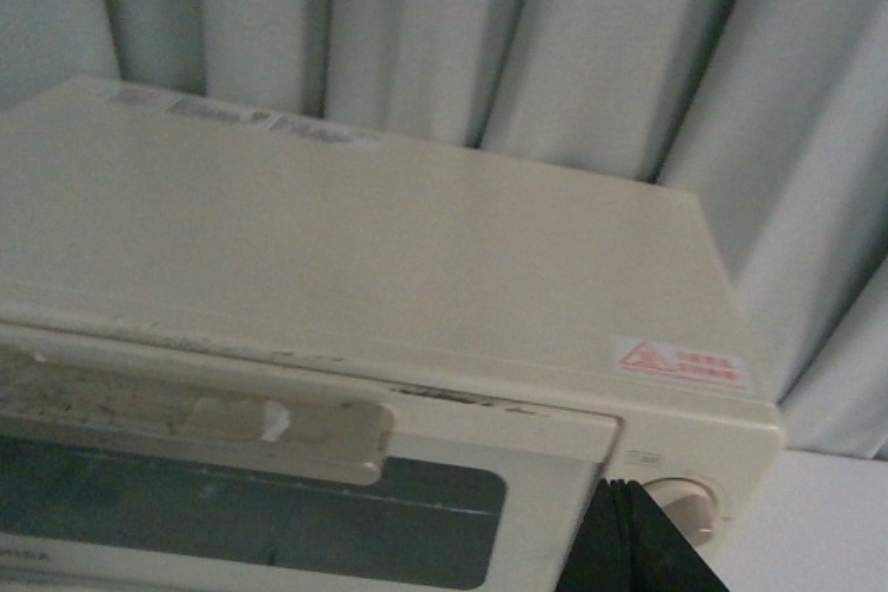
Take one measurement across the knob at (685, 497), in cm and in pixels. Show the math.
Actual span ≈ 2.5 cm
Edge pixels: (669, 478), (713, 532)
Apparent span = √((713 − 669)² + (532 − 478)²) = 70 px
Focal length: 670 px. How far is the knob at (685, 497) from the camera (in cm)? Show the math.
Distance = focal length × actual span ÷ apparent span = 670 × 2.5 ÷ 70 = 23.9 cm
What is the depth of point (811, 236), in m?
0.419
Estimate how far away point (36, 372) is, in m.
0.217
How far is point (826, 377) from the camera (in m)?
0.486
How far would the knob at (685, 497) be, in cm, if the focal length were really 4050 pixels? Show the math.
Distance = focal length × actual span ÷ apparent span = 4050 × 2.5 ÷ 70 = 144.6 cm
